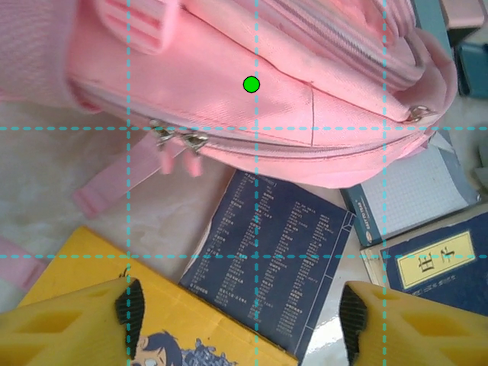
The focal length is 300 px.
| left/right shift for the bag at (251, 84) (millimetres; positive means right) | 5 |
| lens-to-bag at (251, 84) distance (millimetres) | 149 |
